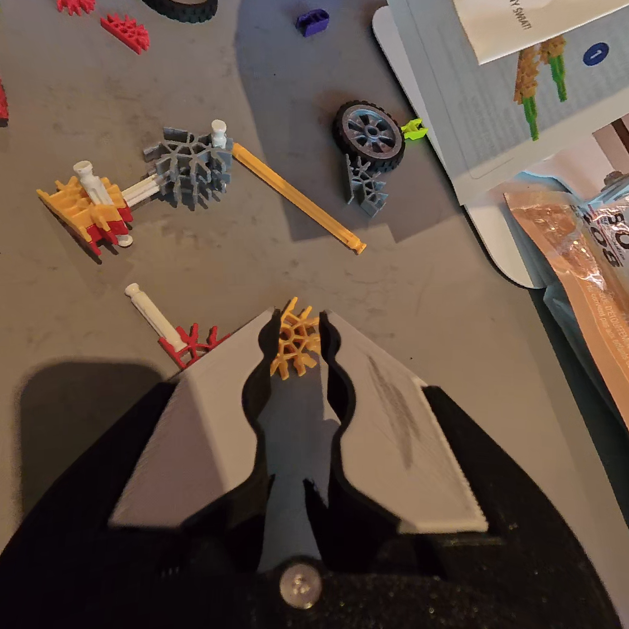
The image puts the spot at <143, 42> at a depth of 19.8 centimetres.
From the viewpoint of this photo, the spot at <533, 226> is 23.3 centimetres away.
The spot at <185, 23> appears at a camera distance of 21.8 centimetres.
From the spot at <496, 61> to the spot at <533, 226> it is 10.6 centimetres.
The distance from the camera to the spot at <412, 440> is 7.8 centimetres.
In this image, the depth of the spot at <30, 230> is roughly 14.5 centimetres.
